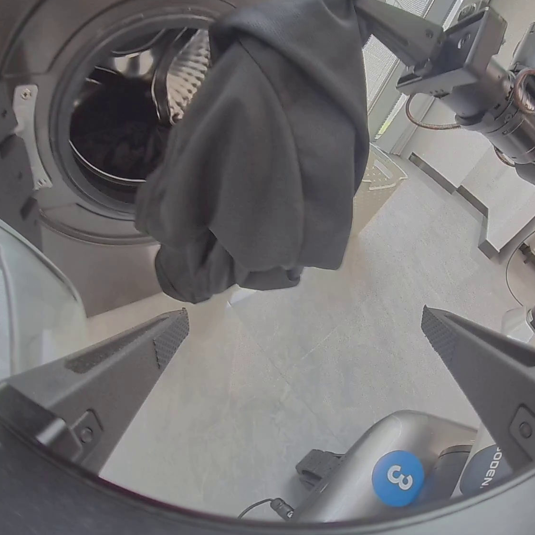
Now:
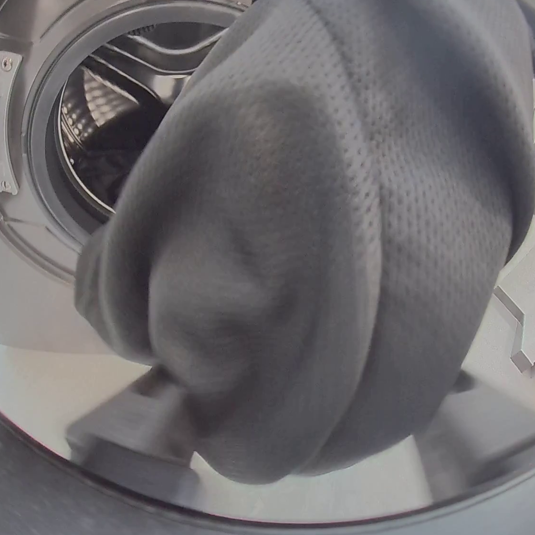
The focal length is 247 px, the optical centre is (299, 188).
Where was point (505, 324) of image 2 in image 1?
[471, 219]
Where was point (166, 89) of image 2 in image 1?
[128, 67]
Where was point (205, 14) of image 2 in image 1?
[168, 22]
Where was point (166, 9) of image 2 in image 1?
[141, 26]
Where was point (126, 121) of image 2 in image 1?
[94, 104]
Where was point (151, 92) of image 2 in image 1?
[115, 73]
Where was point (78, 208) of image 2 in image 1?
[96, 183]
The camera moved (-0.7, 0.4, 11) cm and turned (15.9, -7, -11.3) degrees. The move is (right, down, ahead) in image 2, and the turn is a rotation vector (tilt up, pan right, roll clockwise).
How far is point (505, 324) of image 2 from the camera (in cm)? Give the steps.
Match in image 1: (471, 219)
Lens distortion: too large to triangulate
Depth ≈ 149.9 cm
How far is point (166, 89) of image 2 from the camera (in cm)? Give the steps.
Match in image 1: (128, 67)
Lens distortion: too large to triangulate
Depth ≈ 41.7 cm
